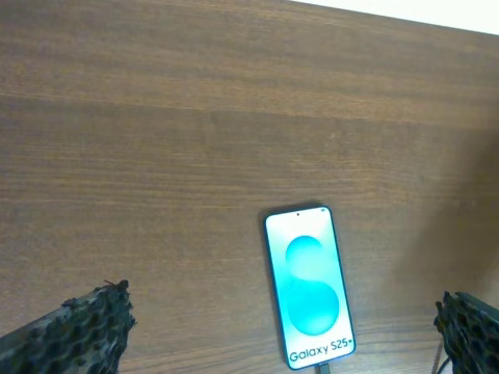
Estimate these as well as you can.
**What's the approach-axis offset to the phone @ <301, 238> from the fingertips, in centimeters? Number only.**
22.6

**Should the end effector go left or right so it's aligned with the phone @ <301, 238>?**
right

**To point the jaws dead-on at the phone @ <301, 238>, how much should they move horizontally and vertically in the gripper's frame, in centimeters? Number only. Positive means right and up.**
[1.1, -13.3]

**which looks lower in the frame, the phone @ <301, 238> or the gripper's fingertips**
the gripper's fingertips

